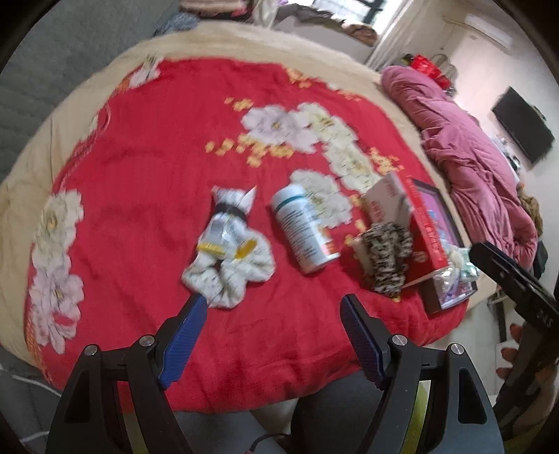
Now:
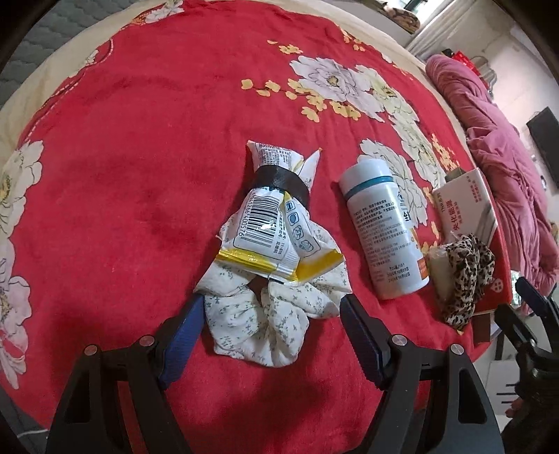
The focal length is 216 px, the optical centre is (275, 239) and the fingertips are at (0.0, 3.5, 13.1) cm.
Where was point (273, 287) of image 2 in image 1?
[224, 263]
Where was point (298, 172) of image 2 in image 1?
[238, 203]
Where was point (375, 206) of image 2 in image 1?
[290, 215]
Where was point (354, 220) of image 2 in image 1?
[281, 225]
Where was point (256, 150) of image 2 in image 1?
[215, 194]
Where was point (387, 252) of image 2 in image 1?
[300, 241]
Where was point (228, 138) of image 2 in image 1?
[199, 188]
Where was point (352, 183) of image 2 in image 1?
[277, 203]
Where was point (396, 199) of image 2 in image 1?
[303, 208]
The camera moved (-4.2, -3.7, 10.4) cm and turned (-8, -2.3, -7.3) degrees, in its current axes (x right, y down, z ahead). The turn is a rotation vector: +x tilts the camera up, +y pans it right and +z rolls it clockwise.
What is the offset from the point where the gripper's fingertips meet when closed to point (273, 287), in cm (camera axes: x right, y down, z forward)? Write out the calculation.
In image 1: (224, 263)
Lens distortion: small
With the camera's turn undone = (224, 263) rotated by (8, 2.3, 7.3) degrees = (233, 227)
Shift in y = 227 − 287 = -60 px
Pixels from centre = 227 − 239 = -12 px
Depth = (focal length × move down − pixels from centre × move ahead) / shift = (216 × (-3.7) − (-12) × 10.4) / (-60) = (-799.2 − (-124.8)) / (-60) = -674.4 / (-60) = 11.2 cm
Right of the camera = (x − centre x) × depth / focal length = (273 − 275) × 11.2 / 216 = -0.1 cm
Down from the camera = (y − centre y) × depth / focal length = (287 − 239) × 11.2 / 216 = 2.5 cm
From the fingertips = (right, down, depth) − fingertips = (-0.1, 2.5, 11.2) − (0.0, 3.5, 13.1) = (-0.1, -1.0, -1.9) cm
Between the fingers? maybe
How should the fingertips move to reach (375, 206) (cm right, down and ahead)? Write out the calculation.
In image 1: (290, 215)
Lens distortion: too large to triangulate
Depth by eye ≈ 14.7 cm
Right of the camera ≈ 7.4 cm
Down from the camera ≈ -2.4 cm
From the fingertips = (right, down, depth) − fingertips = (7.4, -2.4, 14.7) − (0.0, 3.5, 13.1) = (7.4, -5.9, 1.6) cm
Between the fingers? no
